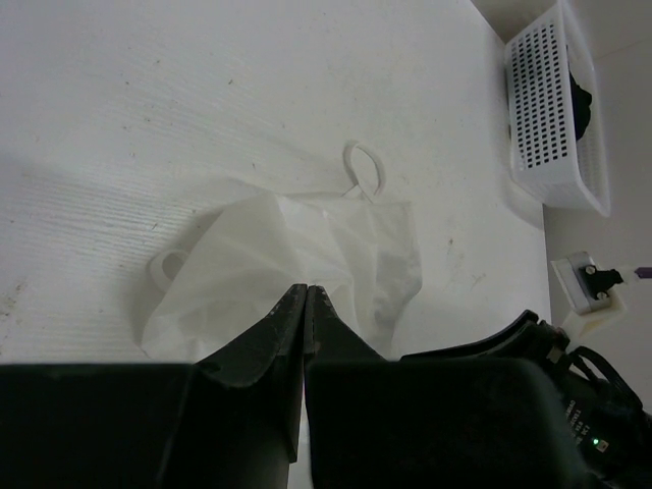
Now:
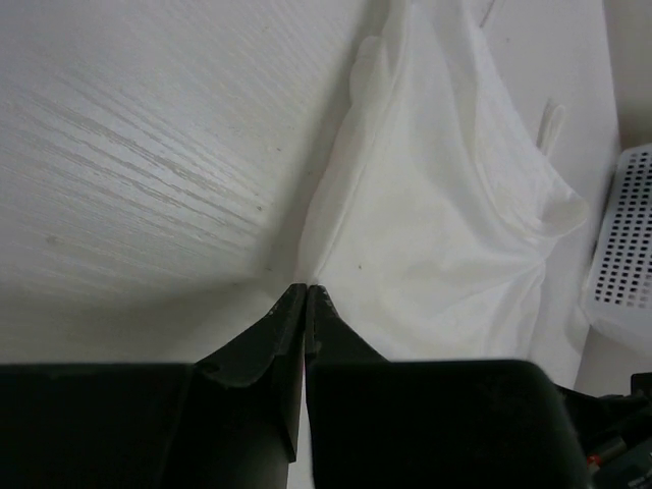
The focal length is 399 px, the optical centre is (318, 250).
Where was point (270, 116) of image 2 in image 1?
[116, 32]
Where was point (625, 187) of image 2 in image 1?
[515, 72]
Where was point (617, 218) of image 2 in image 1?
[517, 98]
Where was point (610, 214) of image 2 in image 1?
[512, 98]
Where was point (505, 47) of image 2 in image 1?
out of view
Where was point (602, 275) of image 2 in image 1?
[521, 148]
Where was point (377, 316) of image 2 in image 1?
[253, 160]
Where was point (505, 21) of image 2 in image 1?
out of view
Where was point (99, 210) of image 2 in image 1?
[21, 84]
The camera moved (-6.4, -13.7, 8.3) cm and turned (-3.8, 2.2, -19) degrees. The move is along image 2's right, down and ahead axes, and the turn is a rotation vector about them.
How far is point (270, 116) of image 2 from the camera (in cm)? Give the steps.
In image 1: (116, 32)
Lens distortion: small
Corrected for the turn = (116, 32) rotated by (3.8, -2.2, 19) degrees = (179, -69)
Parallax in y = -69 − 116 = -185 px
Pixels from centre = -69 − 250 = -319 px
Depth = (focal length × move down − pixels from centre × move ahead) / parallax = (399 × (-13.7) − (-319) × 8.3) / (-185) = (-5466.3 − (-2647.7)) / (-185) = -2818.6 / (-185) = 15.2 cm
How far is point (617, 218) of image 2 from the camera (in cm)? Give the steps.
In image 1: (517, 98)
Lens distortion: small
Corrected for the turn = (517, 98) rotated by (3.8, -2.2, 19) degrees = (545, 142)
Parallax in y = 142 − 218 = -76 px
Pixels from centre = 142 − 250 = -108 px
Depth = (focal length × move down − pixels from centre × move ahead) / parallax = (399 × (-13.7) − (-108) × 8.3) / (-76) = (-5466.3 − (-896.4)) / (-76) = -4569.9 / (-76) = 60.1 cm
